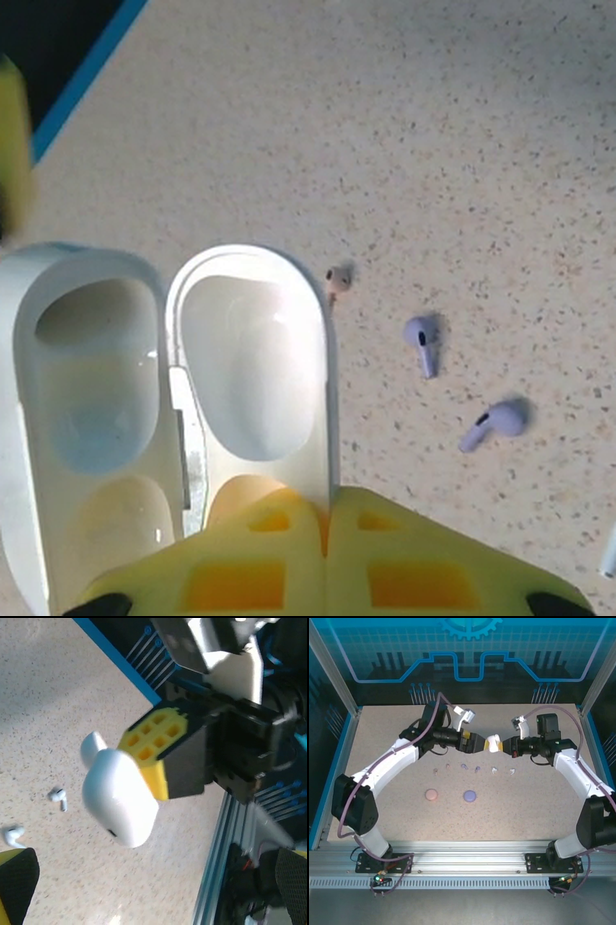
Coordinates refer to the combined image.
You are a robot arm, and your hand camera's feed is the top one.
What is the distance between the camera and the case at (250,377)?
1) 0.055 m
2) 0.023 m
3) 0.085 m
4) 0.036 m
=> 3) 0.085 m
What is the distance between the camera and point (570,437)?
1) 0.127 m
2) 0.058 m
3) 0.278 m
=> 3) 0.278 m
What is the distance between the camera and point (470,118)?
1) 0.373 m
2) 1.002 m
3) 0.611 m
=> 1) 0.373 m
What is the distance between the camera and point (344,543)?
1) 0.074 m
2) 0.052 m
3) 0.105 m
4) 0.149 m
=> 1) 0.074 m
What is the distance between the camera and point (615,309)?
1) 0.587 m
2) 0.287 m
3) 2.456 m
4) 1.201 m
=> 2) 0.287 m
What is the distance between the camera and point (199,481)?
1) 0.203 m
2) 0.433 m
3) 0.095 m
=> 3) 0.095 m
